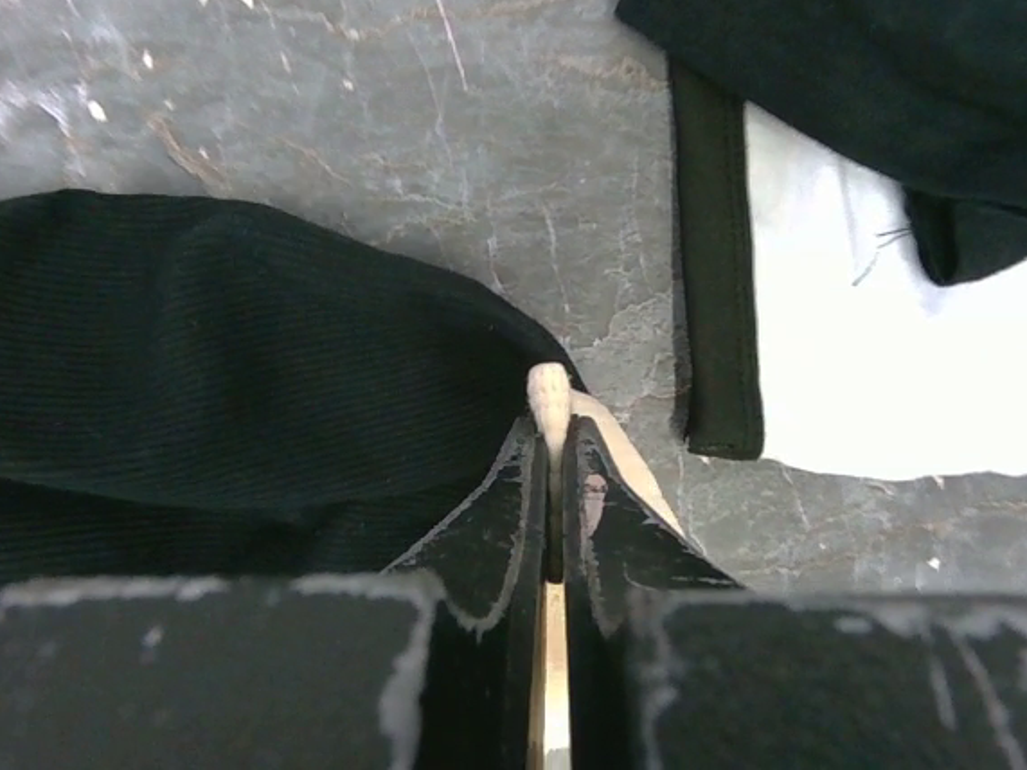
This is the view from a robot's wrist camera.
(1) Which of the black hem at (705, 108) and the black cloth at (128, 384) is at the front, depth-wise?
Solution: black cloth
